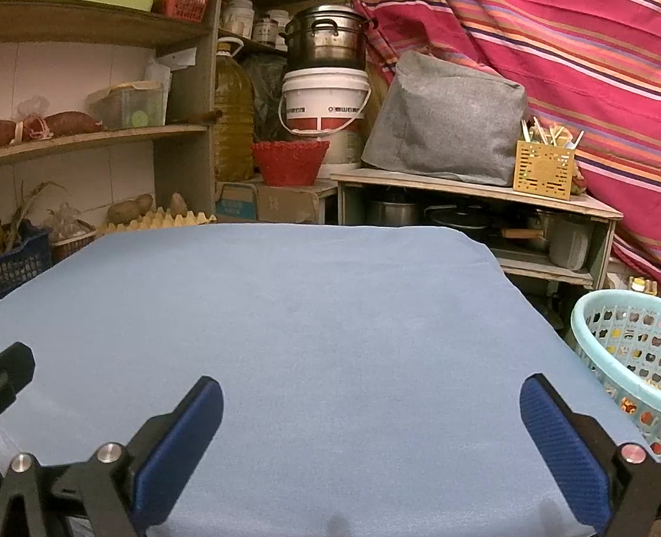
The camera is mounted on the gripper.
**Tell me how far into the scene point <304, 417> sits, measured from the camera.
A) 73.0 inches
B) 18.0 inches
C) 8.9 inches
D) 36.2 inches**
C

**So how far away from us is point <354, 416> in this picture?
A) 8.9 inches
B) 13.0 inches**
A

**What's the 3D distance point <310, 288> to point <248, 446>?
A) 13.4 inches
B) 19.2 inches
C) 6.5 inches
D) 9.4 inches**
D

**Which is nearest the camera out of point <610, 308> and point <248, 446>?
A) point <610, 308>
B) point <248, 446>**
B

